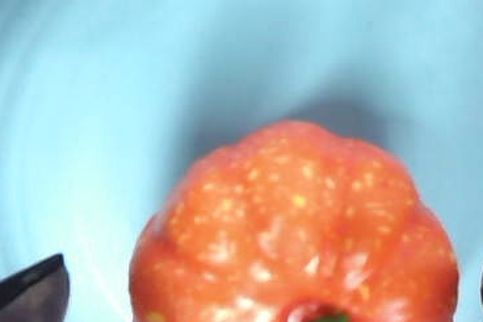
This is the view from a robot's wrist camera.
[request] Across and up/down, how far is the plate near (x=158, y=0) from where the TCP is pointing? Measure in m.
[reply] left: 0.035; up: 0.052
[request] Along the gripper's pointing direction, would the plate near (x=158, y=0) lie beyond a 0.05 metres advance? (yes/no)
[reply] yes
